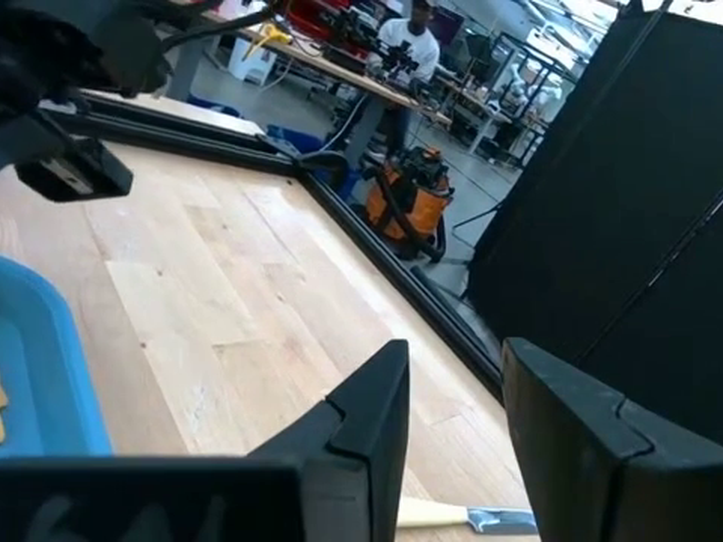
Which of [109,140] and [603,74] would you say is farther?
[603,74]

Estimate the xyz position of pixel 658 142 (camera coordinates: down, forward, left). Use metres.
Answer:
(-0.545, 1.944, -1.255)

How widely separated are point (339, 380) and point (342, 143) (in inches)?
118.88

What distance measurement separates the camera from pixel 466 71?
15.904 feet

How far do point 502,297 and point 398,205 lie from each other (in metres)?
0.789

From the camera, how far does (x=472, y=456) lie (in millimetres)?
389

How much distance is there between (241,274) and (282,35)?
6.877 feet

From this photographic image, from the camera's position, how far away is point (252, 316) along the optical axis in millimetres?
408

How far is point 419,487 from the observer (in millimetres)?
337

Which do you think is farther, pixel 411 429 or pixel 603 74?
pixel 603 74

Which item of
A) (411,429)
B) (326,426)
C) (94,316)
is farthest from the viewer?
(411,429)

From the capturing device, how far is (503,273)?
2608mm

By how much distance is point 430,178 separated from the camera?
277.6 cm

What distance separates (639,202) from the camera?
6.433 feet

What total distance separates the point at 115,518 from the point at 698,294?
81.55 inches

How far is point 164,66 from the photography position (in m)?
0.271

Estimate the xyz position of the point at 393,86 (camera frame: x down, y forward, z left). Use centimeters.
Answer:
(-117.7, 310.8, -21.2)

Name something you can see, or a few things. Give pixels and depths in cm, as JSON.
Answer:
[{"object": "knife", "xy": [448, 518], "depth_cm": 32.2}]
